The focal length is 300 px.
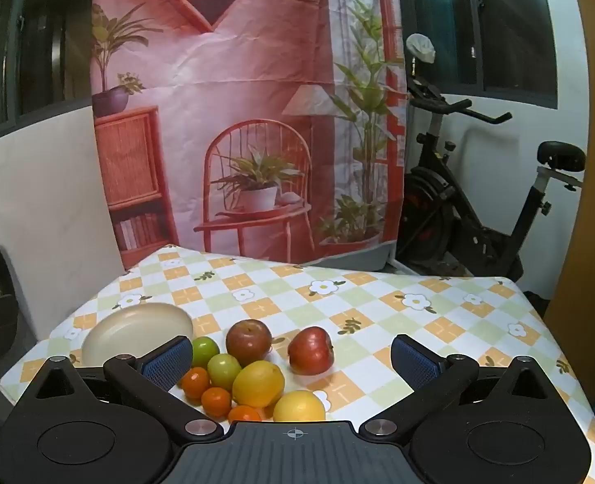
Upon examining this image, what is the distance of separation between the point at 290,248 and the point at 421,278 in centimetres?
69.3

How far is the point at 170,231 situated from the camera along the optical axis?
0.979m

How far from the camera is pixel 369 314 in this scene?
504 mm

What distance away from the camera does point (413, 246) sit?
5.016ft

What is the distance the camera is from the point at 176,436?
52 mm

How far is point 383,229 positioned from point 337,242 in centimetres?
26.9

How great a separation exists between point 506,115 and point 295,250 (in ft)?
3.780

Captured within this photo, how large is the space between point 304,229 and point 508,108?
1.165m

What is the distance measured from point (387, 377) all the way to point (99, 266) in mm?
1274

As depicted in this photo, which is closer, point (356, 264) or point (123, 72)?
point (123, 72)

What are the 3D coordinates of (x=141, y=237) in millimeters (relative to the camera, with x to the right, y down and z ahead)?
(-520, -24, 935)

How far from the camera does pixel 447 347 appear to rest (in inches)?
16.06

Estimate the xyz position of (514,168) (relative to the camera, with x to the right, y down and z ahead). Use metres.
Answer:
(1.035, -0.372, 1.163)

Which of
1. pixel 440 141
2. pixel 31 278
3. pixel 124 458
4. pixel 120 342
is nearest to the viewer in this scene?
pixel 124 458

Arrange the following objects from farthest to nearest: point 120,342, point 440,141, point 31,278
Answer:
point 440,141, point 31,278, point 120,342

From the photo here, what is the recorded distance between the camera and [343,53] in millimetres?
1040

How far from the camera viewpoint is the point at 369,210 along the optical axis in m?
1.359

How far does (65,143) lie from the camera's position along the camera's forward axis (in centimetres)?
92.8

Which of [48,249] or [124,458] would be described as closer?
[124,458]

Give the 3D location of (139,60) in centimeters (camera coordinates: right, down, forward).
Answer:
(-48.2, -57.6, 73.8)

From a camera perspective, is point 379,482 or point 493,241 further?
point 493,241

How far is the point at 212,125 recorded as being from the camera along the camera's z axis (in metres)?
0.931

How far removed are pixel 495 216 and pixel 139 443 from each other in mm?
1649
